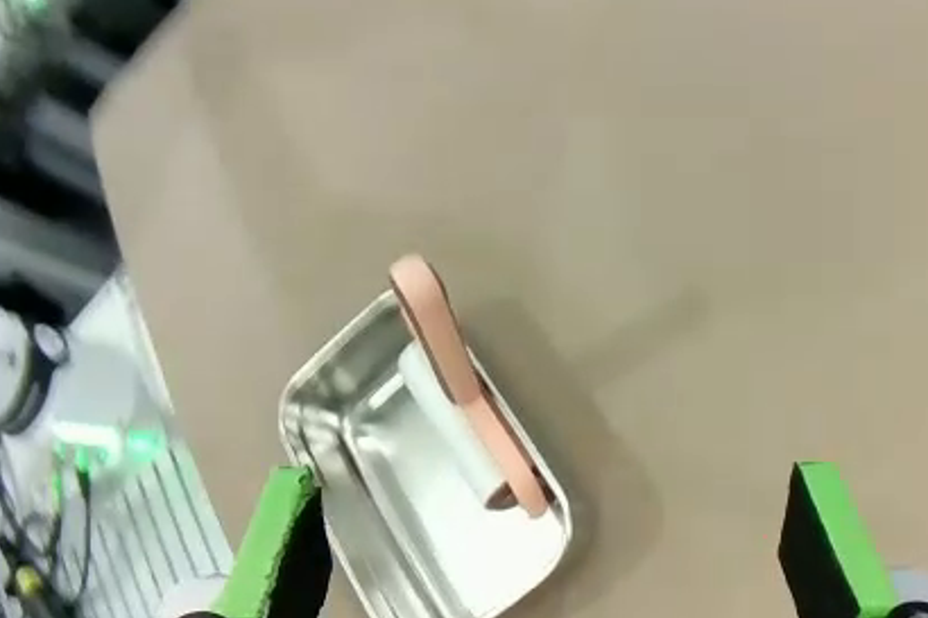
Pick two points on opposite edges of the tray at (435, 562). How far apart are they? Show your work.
Physical size ≈ 18.1 cm
Opposite edges: (331, 340), (502, 609)
Size in pixels = √((502 − 331)² + (609 − 340)²) = 319 px
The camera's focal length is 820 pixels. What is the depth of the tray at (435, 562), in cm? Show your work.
Distance = focal length × physical size ÷ size in pixels = 820 × 18.1 ÷ 319 = 46.5 cm
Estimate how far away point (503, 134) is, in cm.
53.5
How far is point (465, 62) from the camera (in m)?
0.572
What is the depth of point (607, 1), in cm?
53.9
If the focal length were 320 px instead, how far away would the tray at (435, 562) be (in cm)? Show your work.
Distance = focal length × physical size ÷ size in pixels = 320 × 18.1 ÷ 319 = 18.2 cm
